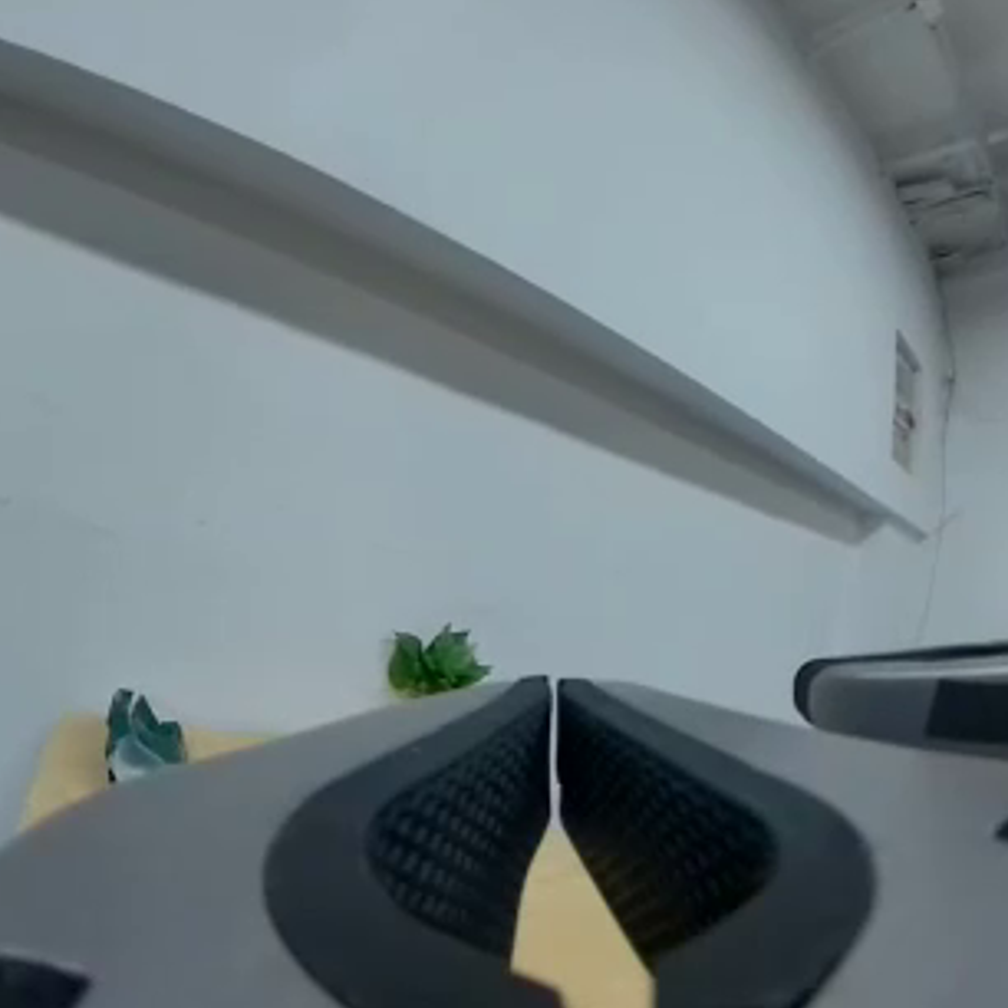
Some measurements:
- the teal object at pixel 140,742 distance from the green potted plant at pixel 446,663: 48 centimeters
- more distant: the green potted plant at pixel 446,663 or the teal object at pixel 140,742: the green potted plant
